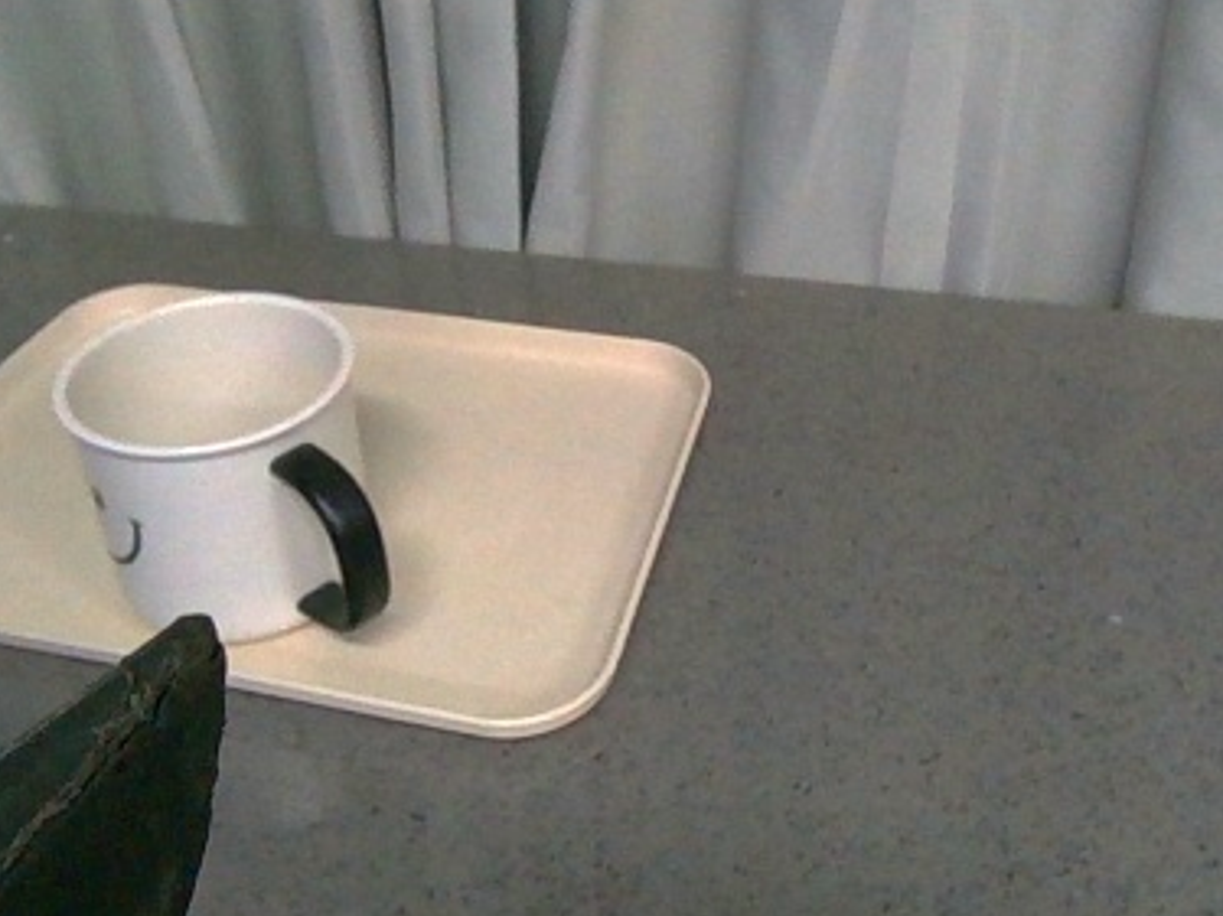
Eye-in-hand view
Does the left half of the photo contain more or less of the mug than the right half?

More.

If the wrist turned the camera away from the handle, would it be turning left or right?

Right.

